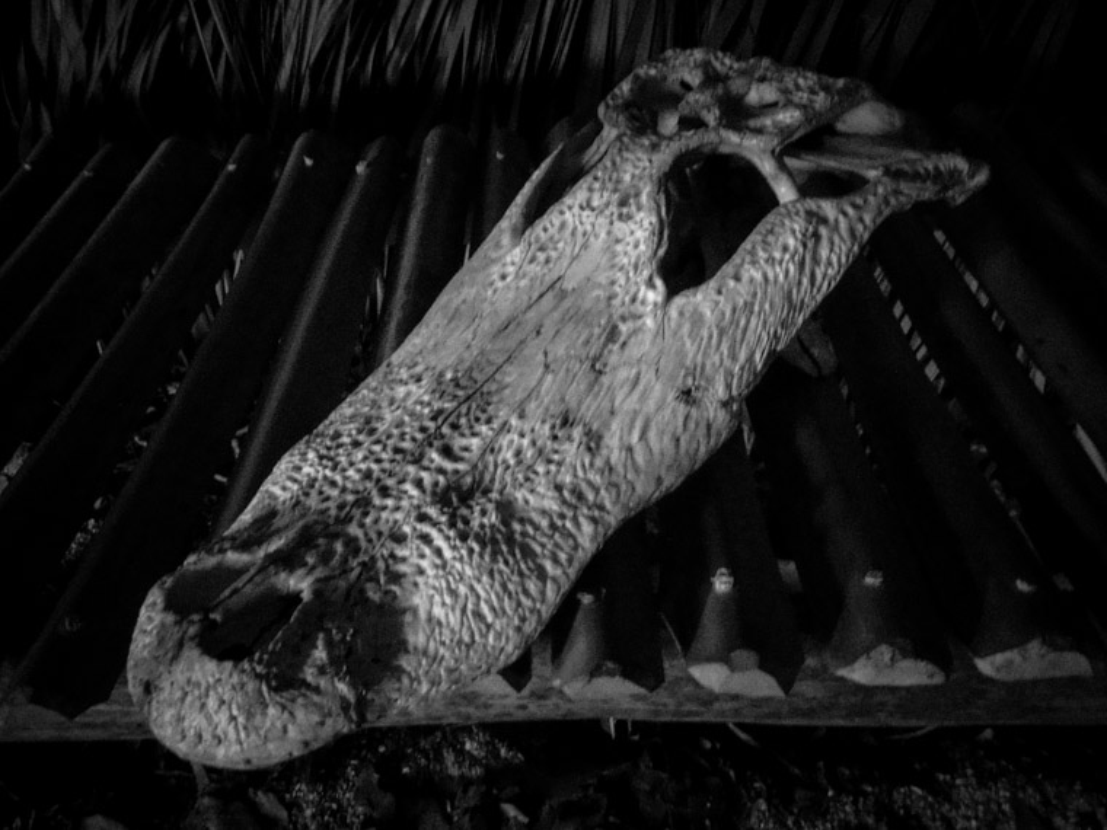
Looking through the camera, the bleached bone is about 49.2 cm away.
